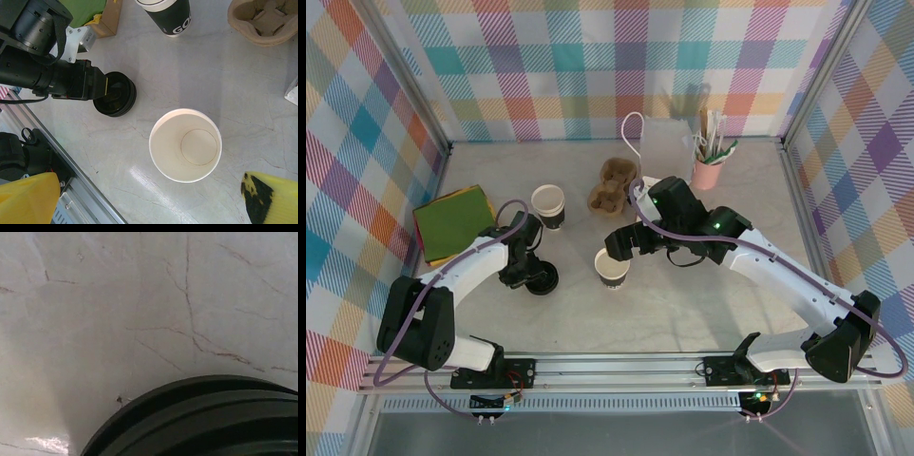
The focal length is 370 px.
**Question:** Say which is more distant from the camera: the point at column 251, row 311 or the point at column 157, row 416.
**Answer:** point at column 251, row 311

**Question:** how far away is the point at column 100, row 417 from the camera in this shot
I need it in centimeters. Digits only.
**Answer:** 11.5

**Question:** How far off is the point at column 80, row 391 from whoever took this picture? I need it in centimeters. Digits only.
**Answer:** 11.2

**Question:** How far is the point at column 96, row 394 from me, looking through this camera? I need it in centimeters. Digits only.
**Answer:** 11.4

